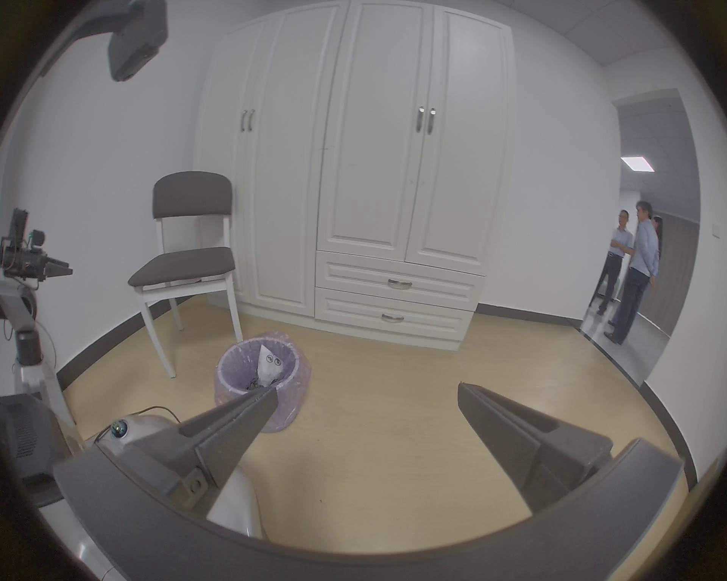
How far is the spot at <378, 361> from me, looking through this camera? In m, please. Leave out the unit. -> 0.888
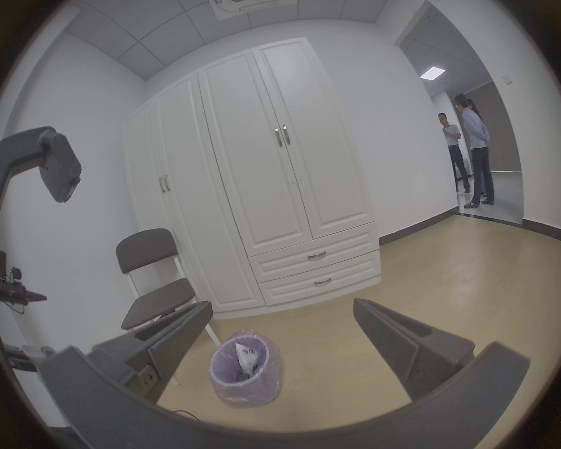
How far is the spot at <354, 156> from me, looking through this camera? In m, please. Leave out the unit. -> 0.775
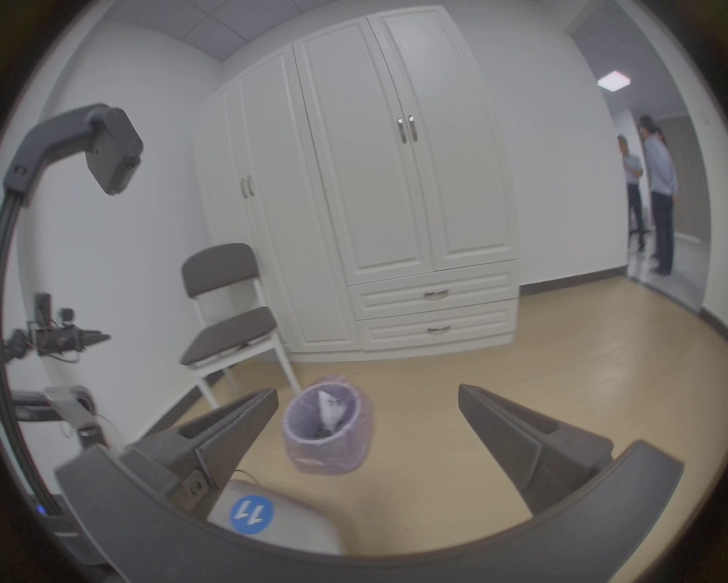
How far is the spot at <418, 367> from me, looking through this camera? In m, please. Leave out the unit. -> 0.912
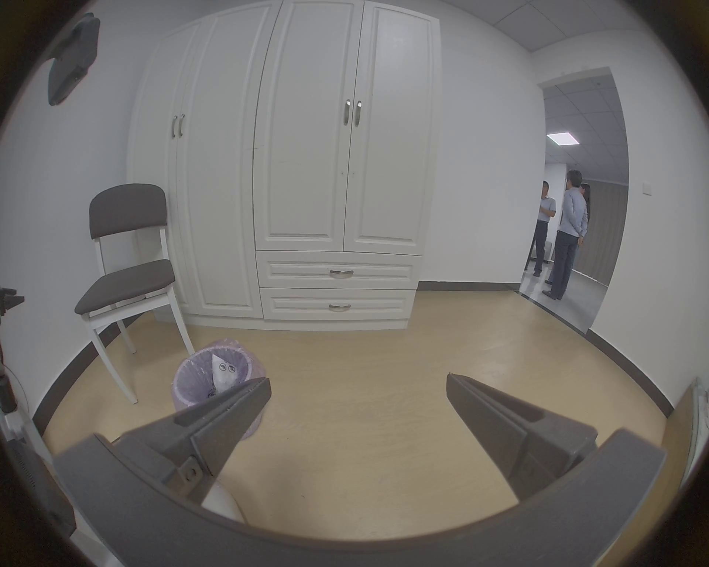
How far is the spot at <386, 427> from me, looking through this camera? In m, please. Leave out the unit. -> 0.545
